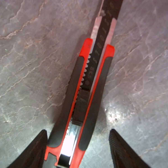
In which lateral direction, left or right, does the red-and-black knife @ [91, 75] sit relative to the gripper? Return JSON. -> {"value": "right"}
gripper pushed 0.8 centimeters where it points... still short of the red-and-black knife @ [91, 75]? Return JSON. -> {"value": true}
